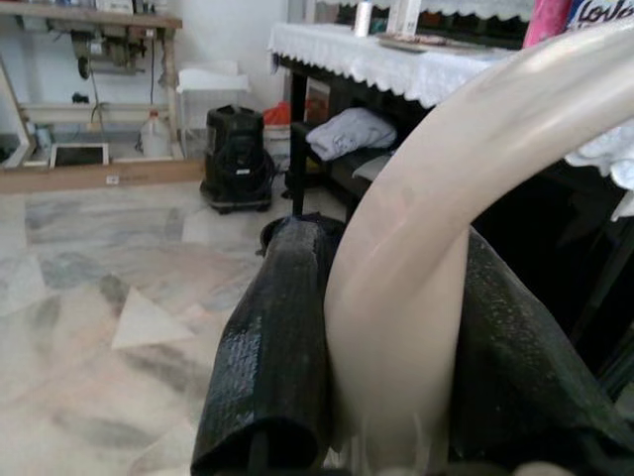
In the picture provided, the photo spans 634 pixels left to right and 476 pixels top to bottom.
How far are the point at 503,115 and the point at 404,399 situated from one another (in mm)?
53

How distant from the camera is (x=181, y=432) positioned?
2.753 ft

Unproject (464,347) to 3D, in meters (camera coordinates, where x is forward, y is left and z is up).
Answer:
(0.062, -0.023, -0.018)

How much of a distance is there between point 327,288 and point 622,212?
2.199 feet

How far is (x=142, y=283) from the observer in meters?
1.21

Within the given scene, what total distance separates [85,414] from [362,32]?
1197 millimetres

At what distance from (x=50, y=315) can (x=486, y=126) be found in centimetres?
126.5

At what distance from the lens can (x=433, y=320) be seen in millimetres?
61

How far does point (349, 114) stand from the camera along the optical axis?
1154 millimetres

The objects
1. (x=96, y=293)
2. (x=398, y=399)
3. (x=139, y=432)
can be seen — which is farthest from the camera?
(x=96, y=293)

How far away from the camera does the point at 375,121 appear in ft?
3.73

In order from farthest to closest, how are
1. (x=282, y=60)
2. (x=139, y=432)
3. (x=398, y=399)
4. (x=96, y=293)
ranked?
(x=282, y=60) > (x=96, y=293) > (x=139, y=432) > (x=398, y=399)

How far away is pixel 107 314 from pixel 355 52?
1.00m

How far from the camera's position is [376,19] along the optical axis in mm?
1274

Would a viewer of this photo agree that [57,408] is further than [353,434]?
Yes

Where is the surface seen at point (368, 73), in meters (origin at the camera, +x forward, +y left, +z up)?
(1.099, -0.141, 0.433)

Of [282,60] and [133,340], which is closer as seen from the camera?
[133,340]

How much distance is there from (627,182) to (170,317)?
1.04 m

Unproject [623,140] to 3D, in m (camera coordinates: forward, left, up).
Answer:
(0.577, -0.443, 0.131)

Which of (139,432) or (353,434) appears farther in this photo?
(139,432)

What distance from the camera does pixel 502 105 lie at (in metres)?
0.07

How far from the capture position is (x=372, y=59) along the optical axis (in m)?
1.08

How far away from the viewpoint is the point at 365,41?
1.12 metres
